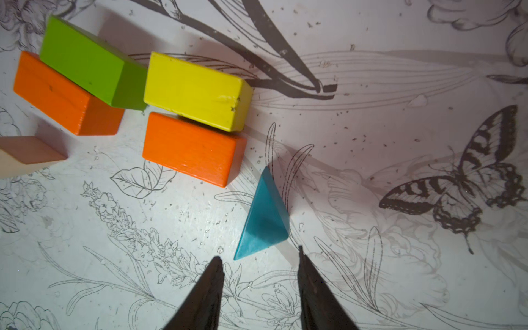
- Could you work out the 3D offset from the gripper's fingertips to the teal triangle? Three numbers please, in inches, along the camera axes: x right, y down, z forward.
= (0.2, -0.5, 0.8)
